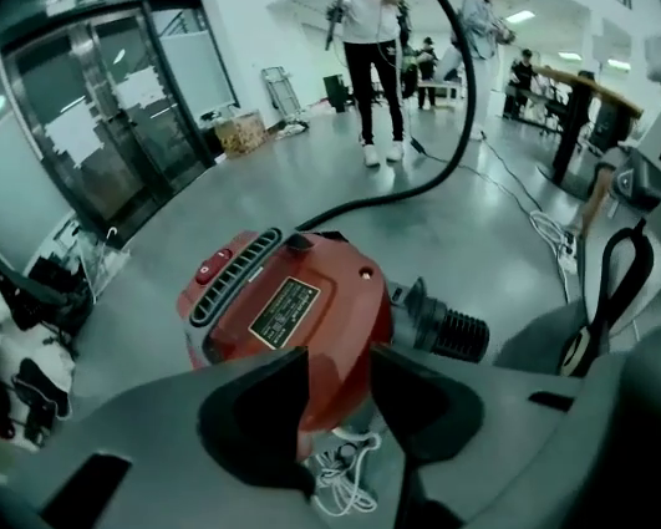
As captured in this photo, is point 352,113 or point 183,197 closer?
point 183,197

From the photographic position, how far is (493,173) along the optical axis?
928mm

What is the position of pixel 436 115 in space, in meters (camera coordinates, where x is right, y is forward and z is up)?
(1.614, 2.152, 2.290)

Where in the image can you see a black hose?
[471,84]

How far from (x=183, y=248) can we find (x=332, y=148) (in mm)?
1499

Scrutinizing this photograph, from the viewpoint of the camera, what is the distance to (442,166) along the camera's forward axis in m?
1.074

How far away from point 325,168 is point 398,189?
0.630m

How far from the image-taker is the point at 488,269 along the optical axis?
1.882ft

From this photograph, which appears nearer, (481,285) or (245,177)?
(481,285)

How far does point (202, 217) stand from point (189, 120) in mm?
1639

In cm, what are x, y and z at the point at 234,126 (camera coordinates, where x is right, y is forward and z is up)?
(-121.3, 187.1, 170.2)

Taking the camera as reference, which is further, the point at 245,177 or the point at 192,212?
the point at 245,177

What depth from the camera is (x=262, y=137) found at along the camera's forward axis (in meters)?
2.310

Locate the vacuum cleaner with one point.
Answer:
(294, 310)

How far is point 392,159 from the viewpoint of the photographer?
1.202 m

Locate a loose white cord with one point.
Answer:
(345, 481)

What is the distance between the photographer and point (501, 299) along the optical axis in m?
0.505

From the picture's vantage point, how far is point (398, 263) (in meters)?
0.677

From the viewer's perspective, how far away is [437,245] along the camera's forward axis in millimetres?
686

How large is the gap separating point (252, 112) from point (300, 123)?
723 millimetres
